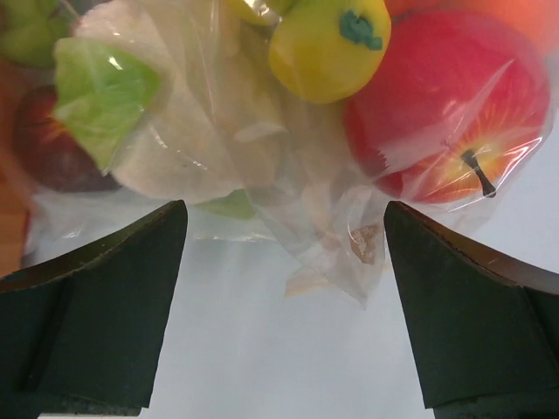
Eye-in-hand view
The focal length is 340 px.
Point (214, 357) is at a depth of 23 centimeters.
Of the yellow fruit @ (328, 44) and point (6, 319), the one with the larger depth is the yellow fruit @ (328, 44).
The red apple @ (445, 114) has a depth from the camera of 15 centimeters.
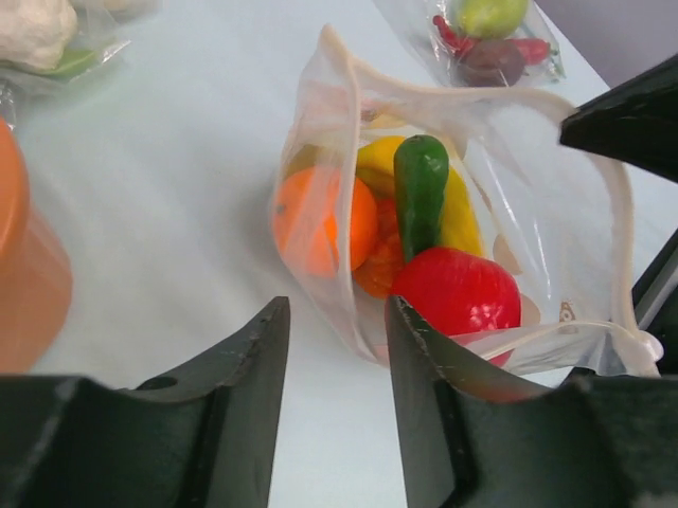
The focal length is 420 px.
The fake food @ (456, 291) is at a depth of 23 centimeters.
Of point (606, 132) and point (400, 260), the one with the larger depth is point (400, 260).
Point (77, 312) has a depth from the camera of 30 centimeters.
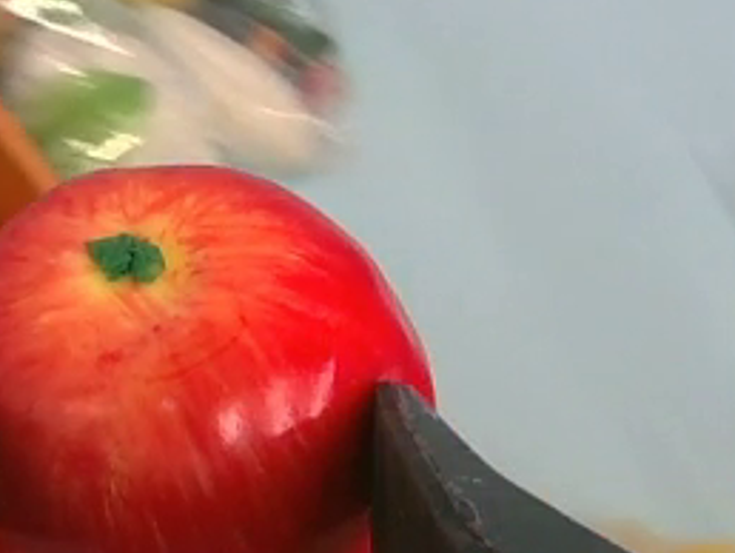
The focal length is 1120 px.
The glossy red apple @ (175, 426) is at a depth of 13 centimeters.
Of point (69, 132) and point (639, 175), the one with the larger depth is point (639, 175).
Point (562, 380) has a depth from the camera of 58 centimeters.
